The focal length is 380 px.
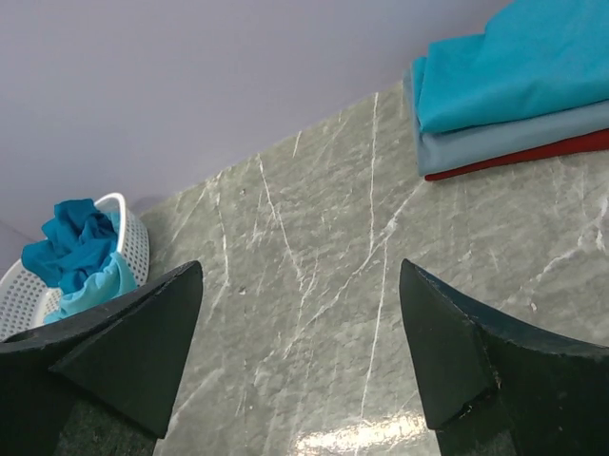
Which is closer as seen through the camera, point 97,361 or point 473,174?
point 97,361

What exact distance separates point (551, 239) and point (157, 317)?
39.9cm

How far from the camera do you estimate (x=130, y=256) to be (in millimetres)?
614

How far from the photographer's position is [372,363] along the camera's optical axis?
0.402 metres

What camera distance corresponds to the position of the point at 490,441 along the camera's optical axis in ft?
0.248

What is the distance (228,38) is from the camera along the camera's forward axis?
21.64 inches

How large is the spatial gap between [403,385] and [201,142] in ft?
1.759

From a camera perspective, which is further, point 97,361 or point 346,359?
point 346,359

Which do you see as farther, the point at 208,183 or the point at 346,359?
the point at 208,183

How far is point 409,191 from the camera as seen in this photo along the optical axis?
19.55 inches

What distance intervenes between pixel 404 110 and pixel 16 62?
0.584 metres

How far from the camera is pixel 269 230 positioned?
584 mm

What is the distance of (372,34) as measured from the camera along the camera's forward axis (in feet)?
1.850

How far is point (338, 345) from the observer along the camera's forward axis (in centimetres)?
43.0

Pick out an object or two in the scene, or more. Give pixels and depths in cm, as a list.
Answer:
- basket (137, 242): 64.9 cm

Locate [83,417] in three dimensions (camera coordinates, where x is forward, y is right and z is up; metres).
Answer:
(0.074, -0.046, -0.038)

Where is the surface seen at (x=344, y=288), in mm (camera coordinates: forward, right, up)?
(467, 41, -78)

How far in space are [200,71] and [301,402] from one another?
499 mm
